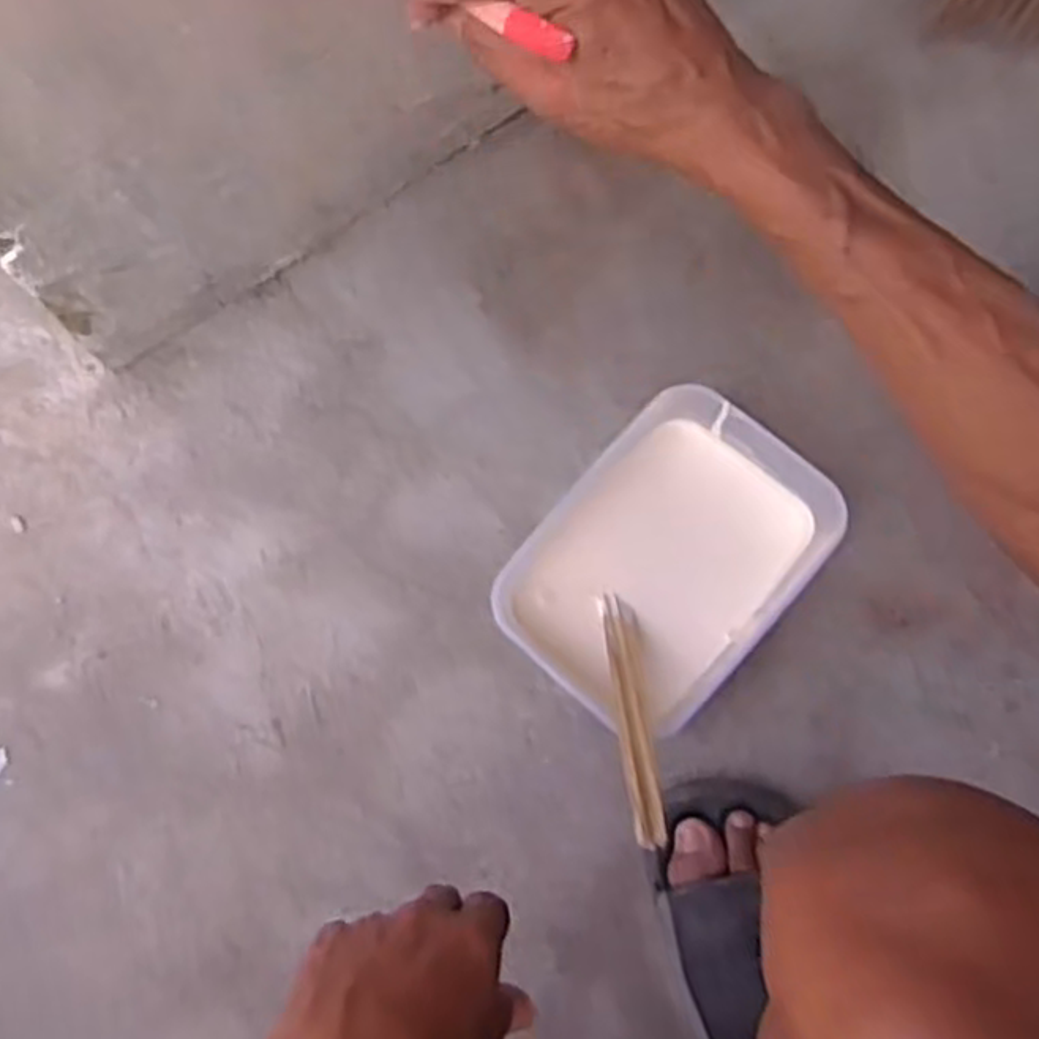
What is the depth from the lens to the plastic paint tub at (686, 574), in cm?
64.8
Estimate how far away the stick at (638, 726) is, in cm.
59.0
